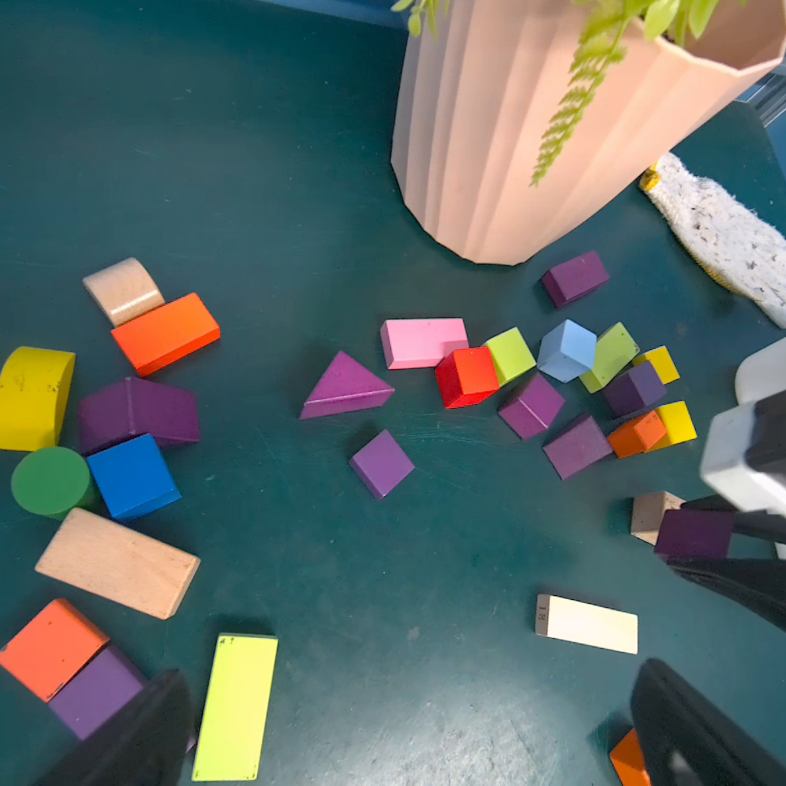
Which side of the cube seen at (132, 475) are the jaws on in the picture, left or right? Right
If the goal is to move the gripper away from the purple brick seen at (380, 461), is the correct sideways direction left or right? Right
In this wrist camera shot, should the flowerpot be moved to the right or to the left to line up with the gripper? Left
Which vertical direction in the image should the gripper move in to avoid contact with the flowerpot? Down
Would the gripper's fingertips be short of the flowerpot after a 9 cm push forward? Yes
